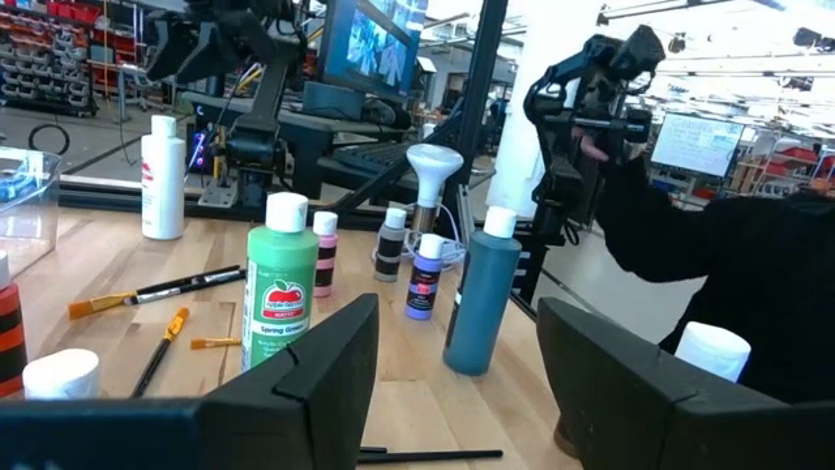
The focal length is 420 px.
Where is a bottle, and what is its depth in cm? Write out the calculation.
Position in the image: (282, 248)
Edges: (246, 280), (311, 285)
Size in the image = √((311 - 246)² + (285 - 280)²) = 65 px
True size ≈ 4.5 cm
Distance = focal length · true size / size in the image = 420 · 4.5 / 65 = 29.1 cm
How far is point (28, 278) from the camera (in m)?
0.426
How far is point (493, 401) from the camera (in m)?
0.384
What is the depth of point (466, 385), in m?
0.398
